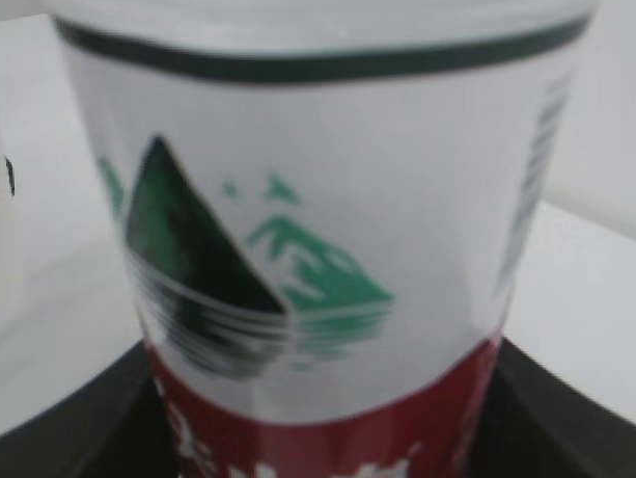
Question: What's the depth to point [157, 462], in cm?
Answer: Depth: 9.0 centimeters.

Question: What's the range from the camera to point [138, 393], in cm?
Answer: Around 8.2 centimeters.

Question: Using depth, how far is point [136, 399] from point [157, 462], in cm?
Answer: I'd say 1.7 centimeters.

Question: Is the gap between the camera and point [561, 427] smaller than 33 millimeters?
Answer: no

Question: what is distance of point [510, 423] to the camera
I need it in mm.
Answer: Somewhere near 85 millimeters.

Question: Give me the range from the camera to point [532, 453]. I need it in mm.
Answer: Roughly 76 millimeters from the viewpoint.

